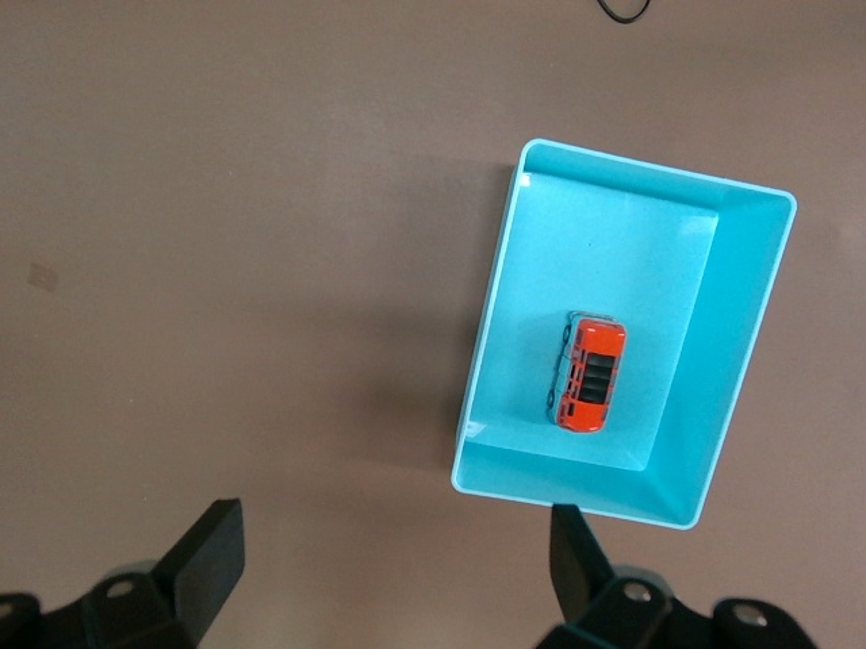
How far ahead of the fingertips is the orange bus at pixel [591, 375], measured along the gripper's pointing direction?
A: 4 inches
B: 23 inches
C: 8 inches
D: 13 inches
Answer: D: 13 inches
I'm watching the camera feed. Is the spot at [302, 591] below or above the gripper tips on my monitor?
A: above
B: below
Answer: B: below
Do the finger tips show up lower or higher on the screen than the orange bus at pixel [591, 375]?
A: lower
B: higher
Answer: A: lower
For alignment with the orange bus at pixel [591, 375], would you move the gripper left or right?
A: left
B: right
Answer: B: right
